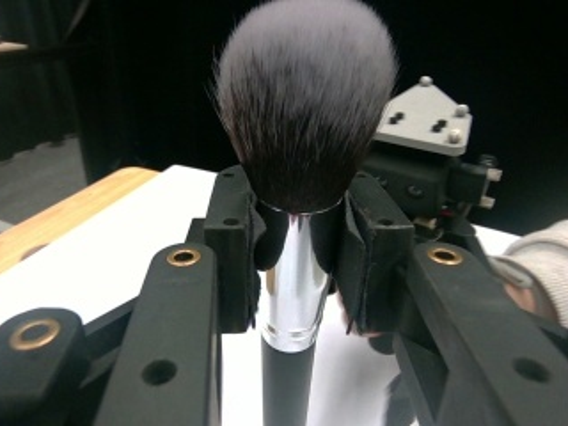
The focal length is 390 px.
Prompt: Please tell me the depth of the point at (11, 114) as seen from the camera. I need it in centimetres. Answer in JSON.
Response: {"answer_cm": 206.3}

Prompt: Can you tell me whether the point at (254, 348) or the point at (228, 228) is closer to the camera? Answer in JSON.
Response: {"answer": "point at (228, 228)"}

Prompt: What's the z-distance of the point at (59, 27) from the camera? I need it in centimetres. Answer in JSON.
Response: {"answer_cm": 213.6}

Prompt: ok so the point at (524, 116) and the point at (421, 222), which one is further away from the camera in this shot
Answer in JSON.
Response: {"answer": "point at (524, 116)"}

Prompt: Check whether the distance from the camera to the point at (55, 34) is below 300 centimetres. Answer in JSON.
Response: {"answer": true}

